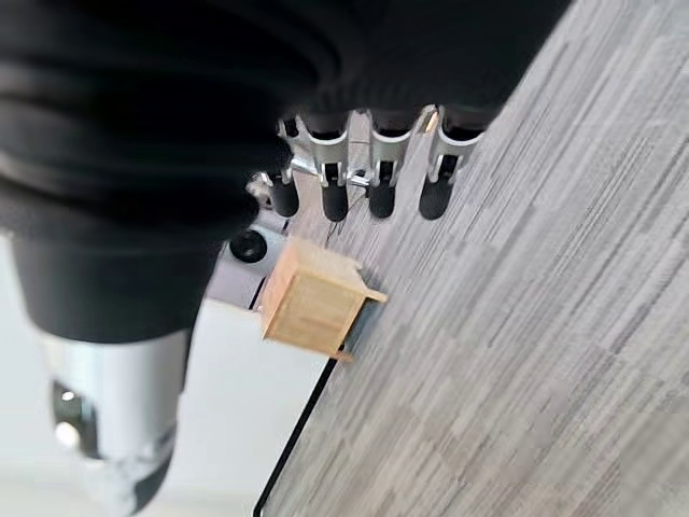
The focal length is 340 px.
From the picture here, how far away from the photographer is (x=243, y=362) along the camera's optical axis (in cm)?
148.3

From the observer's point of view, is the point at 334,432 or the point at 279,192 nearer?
the point at 279,192

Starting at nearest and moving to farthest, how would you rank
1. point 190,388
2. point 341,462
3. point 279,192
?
point 279,192 → point 341,462 → point 190,388

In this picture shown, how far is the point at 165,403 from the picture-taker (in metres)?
0.081

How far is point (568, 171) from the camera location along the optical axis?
804 mm

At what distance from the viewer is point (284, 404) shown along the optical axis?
5.224 feet

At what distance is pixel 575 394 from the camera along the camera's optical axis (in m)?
0.654

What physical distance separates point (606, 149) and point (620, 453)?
0.612 m

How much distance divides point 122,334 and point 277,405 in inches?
64.64

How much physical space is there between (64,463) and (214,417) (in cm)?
56.8

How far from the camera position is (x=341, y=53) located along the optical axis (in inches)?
2.46

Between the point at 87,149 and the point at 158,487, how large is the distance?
98 millimetres

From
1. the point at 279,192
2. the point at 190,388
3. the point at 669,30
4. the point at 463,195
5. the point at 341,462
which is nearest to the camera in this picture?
the point at 279,192

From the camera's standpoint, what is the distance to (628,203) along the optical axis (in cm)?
67.0

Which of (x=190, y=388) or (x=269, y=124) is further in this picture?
(x=190, y=388)

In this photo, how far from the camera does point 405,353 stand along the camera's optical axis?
3.712 ft

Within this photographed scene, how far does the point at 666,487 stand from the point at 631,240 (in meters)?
0.418

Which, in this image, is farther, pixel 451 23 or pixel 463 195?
pixel 463 195

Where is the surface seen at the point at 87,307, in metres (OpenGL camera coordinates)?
(-0.044, -0.006, -0.062)

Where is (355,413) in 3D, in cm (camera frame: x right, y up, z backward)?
(10.4, -52.3, -128.9)

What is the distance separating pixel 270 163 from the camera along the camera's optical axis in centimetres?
6.5

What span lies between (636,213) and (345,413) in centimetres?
111.0

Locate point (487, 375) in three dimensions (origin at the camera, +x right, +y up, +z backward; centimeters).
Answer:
(39.0, -24.6, -83.7)
